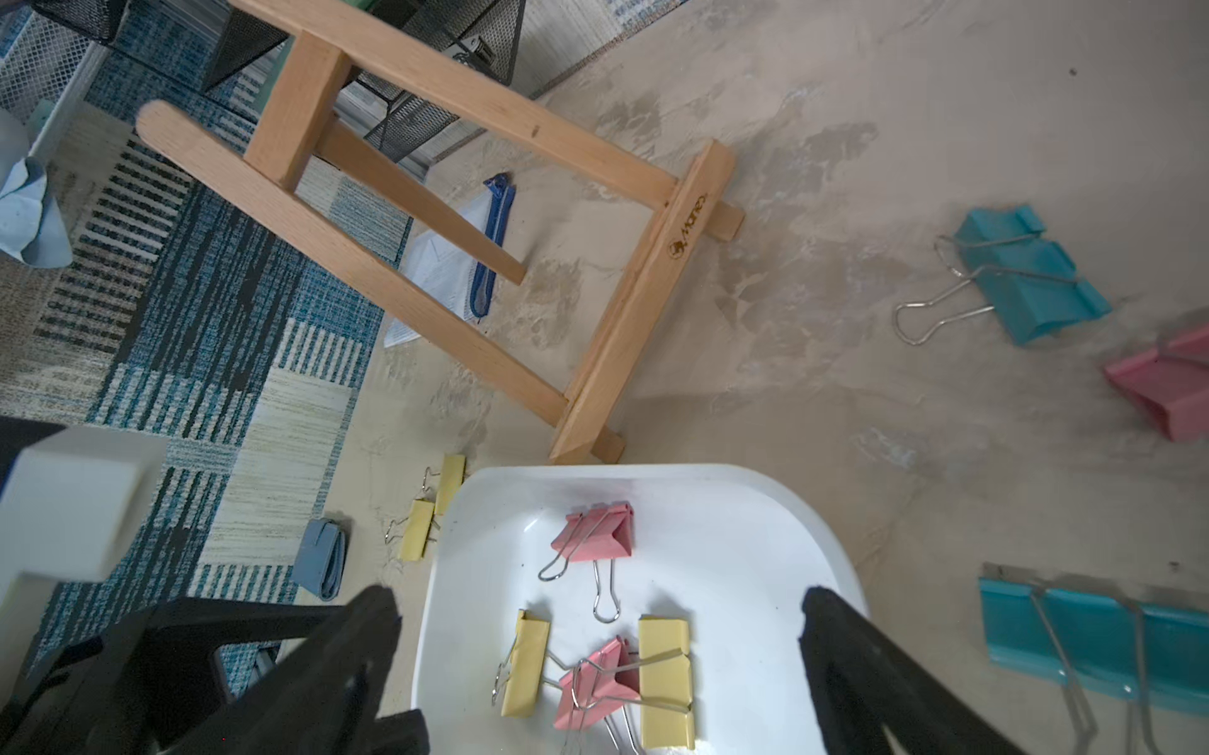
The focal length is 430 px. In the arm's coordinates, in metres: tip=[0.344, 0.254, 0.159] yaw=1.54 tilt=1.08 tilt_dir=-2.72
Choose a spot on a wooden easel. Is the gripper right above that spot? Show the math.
Wooden easel: at (655, 287)
Spot straight below the gripper: (800, 608)
Offset right in the picture ≈ -0.031 m
Offset up in the picture ≈ 0.148 m
Picture right, in the arm's axes = (cos(yaw), sin(yaw)) = (cos(1.54), sin(1.54)) = (0.031, 1.000)
Picture up, in the arm's axes = (-sin(yaw), cos(yaw)) = (-1.000, 0.031)
Move = offset right × picture right + offset up × picture up = -0.031 × (0.031, 1.000) + 0.148 × (-1.000, 0.031) = (-0.149, -0.026) m
Goal = tip + move = (0.344, 0.254) + (-0.149, -0.026) = (0.195, 0.228) m
Distance to move = √((-0.149)² + (-0.026)²) = 0.151 m
Lined up (within 0.02 m)? 0.151 ≥ 0.02, so no
